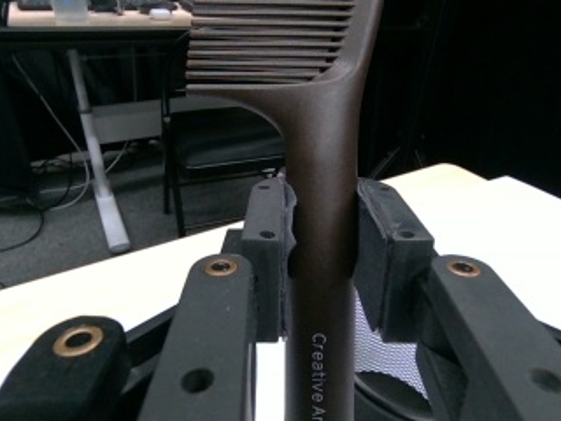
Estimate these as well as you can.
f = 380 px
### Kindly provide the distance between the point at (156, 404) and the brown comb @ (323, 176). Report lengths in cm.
6.6

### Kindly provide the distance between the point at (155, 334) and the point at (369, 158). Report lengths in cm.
152.2

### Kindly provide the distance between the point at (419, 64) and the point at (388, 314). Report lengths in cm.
136.6

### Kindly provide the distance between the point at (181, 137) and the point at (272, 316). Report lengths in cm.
113.1

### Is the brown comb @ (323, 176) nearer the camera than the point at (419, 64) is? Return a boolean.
true

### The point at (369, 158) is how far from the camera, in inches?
60.1

